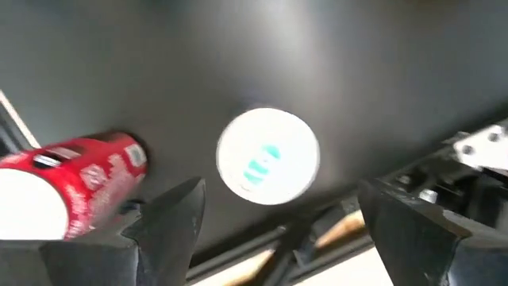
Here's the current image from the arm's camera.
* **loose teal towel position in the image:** Not found.
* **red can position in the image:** (75,179)
